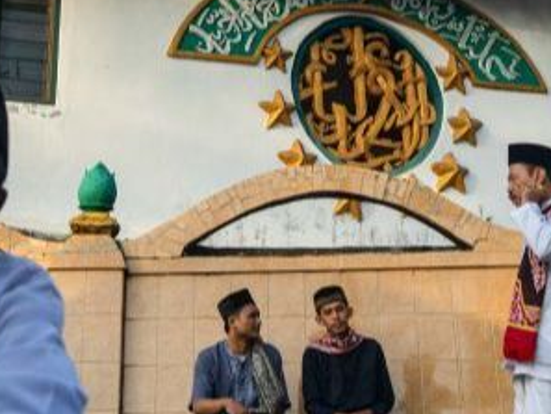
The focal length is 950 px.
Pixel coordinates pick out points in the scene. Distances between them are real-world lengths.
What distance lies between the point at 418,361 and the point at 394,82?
3.58m

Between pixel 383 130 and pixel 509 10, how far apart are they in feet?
6.59

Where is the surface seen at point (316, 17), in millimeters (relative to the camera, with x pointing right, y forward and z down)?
(368, 8530, -1705)

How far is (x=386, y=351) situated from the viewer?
18.1 feet

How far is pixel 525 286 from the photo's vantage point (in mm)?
4295

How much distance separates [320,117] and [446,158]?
1.17 meters

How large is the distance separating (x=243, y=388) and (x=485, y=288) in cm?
163

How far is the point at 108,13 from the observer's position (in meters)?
8.06

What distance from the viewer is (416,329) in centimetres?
556

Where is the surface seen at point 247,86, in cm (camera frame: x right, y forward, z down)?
(-24, 819, -104)

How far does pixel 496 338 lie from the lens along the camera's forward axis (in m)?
5.55

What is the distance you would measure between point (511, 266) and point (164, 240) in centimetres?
208

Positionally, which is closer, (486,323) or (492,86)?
(486,323)

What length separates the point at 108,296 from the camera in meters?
5.36

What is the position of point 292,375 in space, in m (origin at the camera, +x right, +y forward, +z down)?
(0.10, 5.49, 0.98)

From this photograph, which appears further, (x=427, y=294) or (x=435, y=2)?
(x=435, y=2)

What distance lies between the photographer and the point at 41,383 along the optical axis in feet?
4.36

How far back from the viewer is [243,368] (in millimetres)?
5063

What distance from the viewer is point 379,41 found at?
28.2 ft

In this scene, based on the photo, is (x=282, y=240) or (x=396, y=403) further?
(x=282, y=240)

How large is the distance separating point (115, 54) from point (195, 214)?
281 cm
